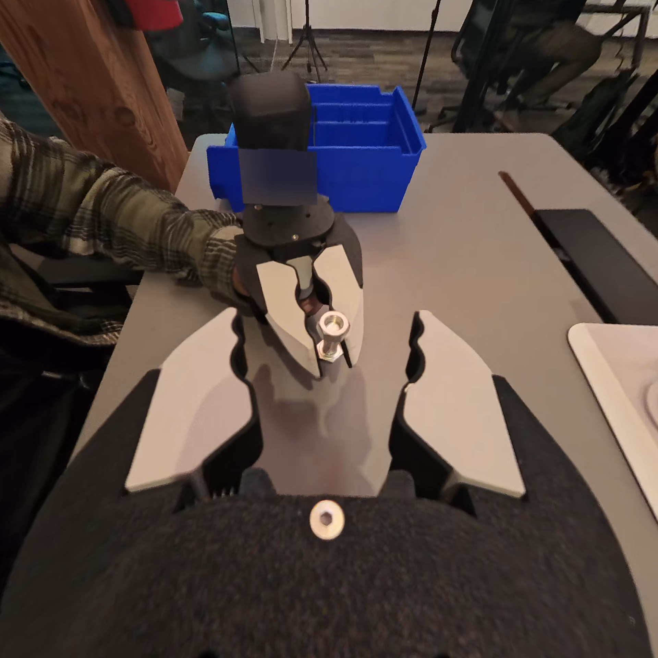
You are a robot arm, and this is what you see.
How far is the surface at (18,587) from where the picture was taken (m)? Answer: roughly 0.044 metres
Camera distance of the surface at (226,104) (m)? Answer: roughly 2.119 metres
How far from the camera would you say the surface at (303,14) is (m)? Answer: roughly 3.391 metres
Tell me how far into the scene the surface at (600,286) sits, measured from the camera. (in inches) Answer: roughly 14.7 inches
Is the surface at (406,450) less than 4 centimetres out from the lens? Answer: no
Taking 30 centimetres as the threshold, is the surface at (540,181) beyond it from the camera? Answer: yes
